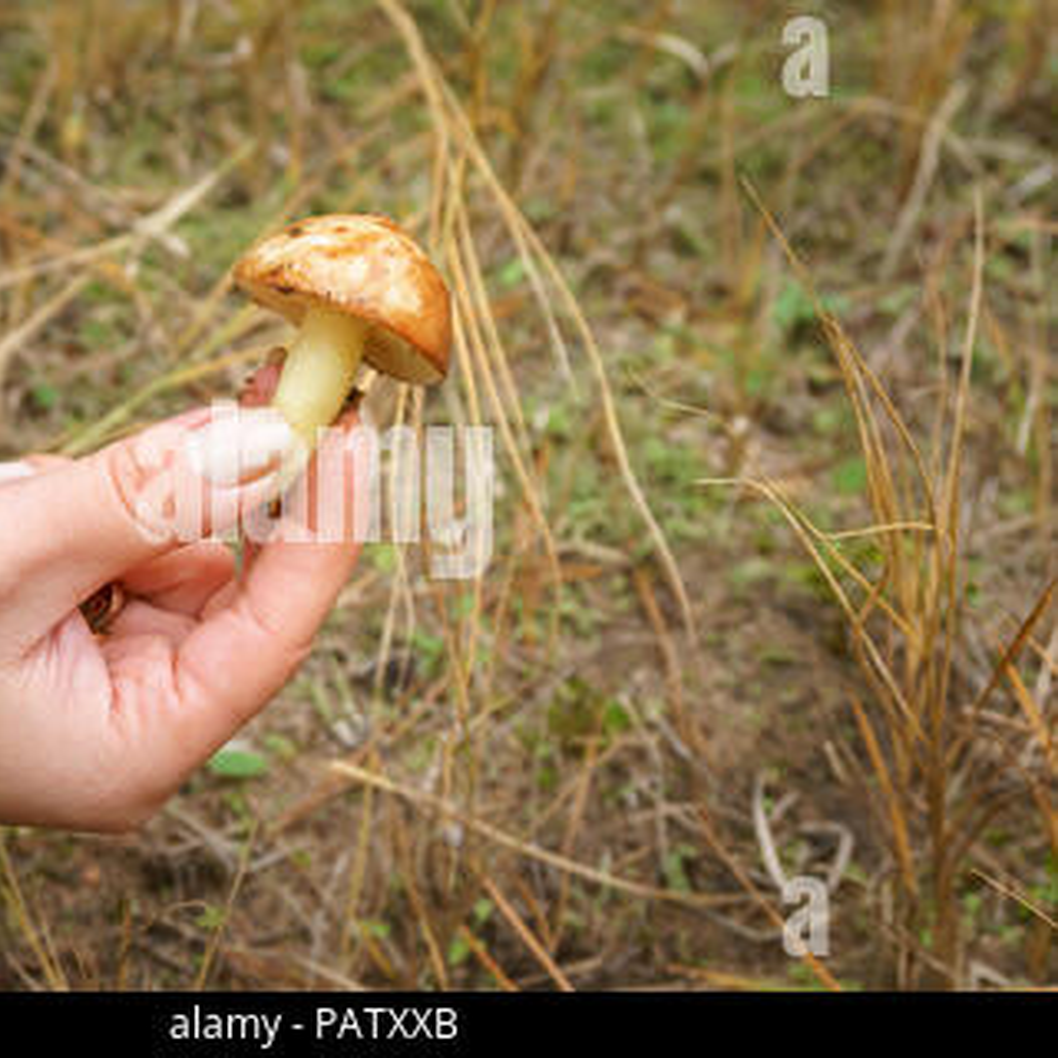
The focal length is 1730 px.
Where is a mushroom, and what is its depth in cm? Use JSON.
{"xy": [348, 312], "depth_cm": 31.5}
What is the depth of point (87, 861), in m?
0.420
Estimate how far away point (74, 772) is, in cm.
32.2
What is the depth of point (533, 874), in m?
0.418
